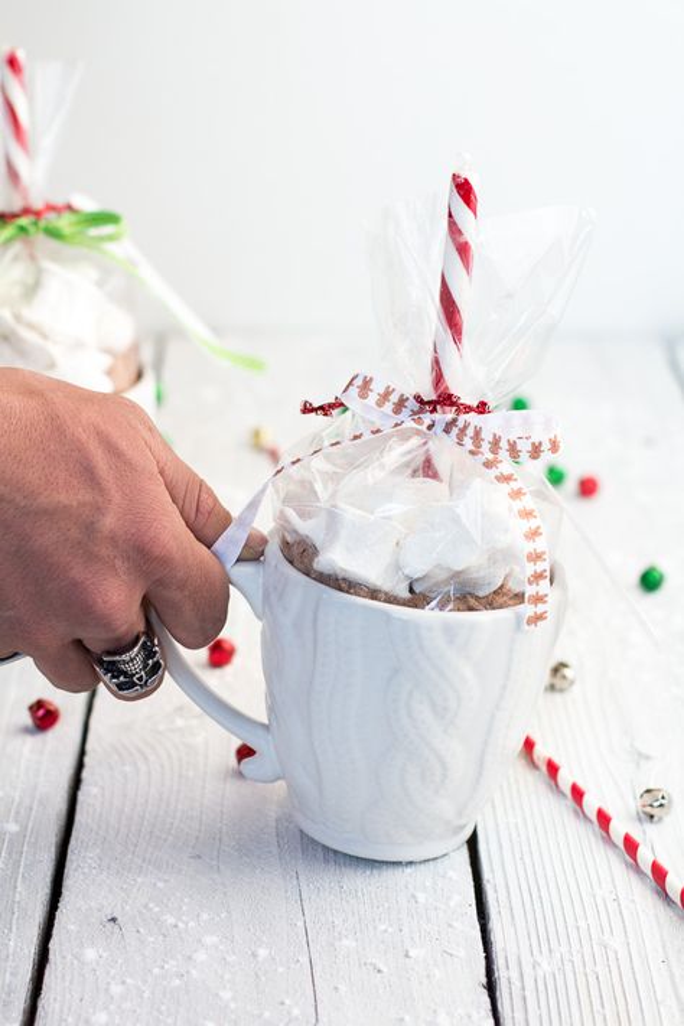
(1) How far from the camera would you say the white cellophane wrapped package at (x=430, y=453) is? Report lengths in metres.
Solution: I'd estimate 0.672 metres.
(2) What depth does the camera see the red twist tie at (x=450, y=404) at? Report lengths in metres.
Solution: It's roughly 0.671 metres from the lens.
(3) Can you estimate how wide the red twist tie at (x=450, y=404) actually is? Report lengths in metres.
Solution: Best guess: 0.005 metres.
